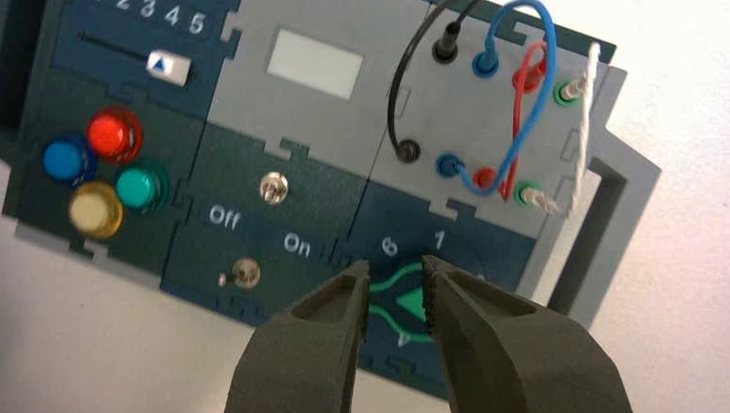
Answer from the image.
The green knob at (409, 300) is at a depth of 8.2 inches.
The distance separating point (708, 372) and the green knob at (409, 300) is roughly 10.7 inches.
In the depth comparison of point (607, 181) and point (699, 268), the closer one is point (607, 181).
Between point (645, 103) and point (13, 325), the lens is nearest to point (645, 103).
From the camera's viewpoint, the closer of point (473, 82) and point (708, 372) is point (473, 82).
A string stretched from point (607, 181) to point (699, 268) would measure 5.8 inches.
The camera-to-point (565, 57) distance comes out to 8.0 inches.
